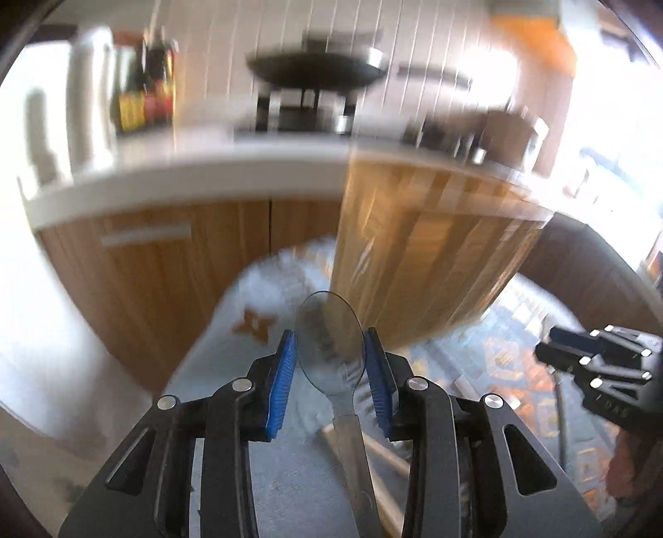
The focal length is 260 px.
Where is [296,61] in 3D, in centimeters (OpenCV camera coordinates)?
(-6.1, -37.3, 32.9)

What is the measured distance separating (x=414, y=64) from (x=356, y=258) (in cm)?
94.3

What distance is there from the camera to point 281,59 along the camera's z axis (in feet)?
1.071

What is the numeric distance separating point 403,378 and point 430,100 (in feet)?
3.425

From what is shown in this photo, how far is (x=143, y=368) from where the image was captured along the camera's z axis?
46.8 cm

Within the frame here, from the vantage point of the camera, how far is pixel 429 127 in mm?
585

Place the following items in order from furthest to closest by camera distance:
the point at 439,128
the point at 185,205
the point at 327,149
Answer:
the point at 439,128 > the point at 327,149 > the point at 185,205

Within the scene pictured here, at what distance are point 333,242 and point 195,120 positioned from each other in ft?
1.746

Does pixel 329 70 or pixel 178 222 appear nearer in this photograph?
pixel 178 222

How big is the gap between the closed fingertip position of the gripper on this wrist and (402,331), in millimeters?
88

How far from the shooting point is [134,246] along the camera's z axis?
28.1 centimetres

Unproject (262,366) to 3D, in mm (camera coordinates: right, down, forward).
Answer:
(-26, 35, 90)

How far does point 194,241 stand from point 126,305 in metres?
0.205

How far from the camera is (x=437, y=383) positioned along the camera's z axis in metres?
0.198

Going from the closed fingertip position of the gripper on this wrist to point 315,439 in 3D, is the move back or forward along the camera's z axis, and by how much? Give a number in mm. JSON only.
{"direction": "forward", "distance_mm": 24}

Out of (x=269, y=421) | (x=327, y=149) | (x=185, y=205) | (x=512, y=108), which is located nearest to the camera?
(x=269, y=421)

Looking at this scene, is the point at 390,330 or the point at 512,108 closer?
the point at 390,330

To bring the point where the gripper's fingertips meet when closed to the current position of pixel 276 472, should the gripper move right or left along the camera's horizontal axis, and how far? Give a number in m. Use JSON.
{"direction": "left", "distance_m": 0.037}

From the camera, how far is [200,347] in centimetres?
19.6

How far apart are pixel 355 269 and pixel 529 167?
1.092 m

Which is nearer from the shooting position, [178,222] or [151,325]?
[178,222]

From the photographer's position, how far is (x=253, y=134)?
346 mm

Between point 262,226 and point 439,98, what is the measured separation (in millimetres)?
922

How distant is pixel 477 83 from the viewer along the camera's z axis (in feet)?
2.367

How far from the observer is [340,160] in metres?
0.282

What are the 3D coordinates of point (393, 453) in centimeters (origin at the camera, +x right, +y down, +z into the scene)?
(4.6, 13.3, 15.1)

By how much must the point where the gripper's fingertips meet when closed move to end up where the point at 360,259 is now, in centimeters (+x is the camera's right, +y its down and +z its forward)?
(1.8, -4.4, 2.4)
